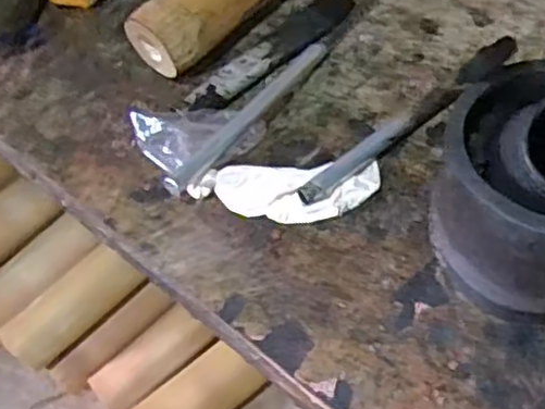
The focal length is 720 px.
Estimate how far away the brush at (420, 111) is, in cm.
47.8
